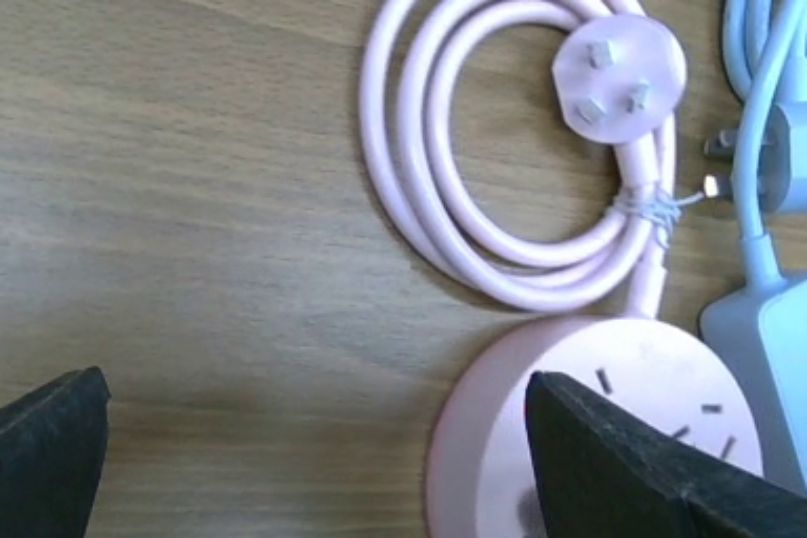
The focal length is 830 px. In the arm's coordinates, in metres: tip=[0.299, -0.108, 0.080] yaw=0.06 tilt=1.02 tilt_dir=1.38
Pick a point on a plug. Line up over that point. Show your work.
Plug: pixel (801, 139)
Going straight down, the gripper lands at: (227, 380)
Error right in the image ≈ 0.171 m
Error up in the image ≈ 0.073 m
Image right, in the arm's axes = (cos(yaw), sin(yaw)) = (cos(0.06), sin(0.06)) = (0.998, 0.060)
Image up, in the arm's axes = (-sin(yaw), cos(yaw)) = (-0.060, 0.998)
Move = error right · image right + error up · image up = 0.171 · (0.998, 0.060) + 0.073 · (-0.060, 0.998) = (0.166, 0.083) m
Goal = tip + move = (0.299, -0.108) + (0.166, 0.083) = (0.465, -0.025) m
Length of the move = √(0.166² + 0.083²) = 0.186 m
Already lined up (within 0.02 m)? 0.186 ≥ 0.02, so no
